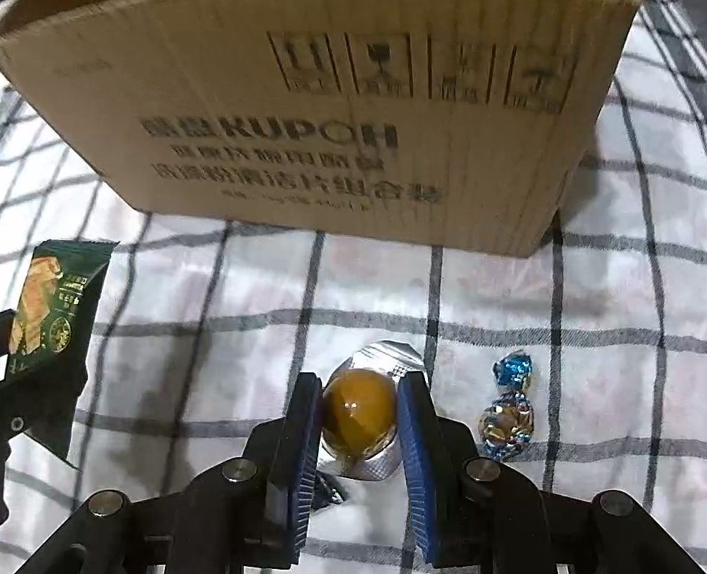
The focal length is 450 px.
The distance from the camera to pixel column 189, row 71 comes out to 12.3 cm.
The scene depth at pixel column 386, row 329 is 20.9 cm.
Relative to the camera, pixel column 455, row 184 sits at a depth of 15.9 cm.
The distance from the camera to pixel column 59, row 56 is 11.9 cm.
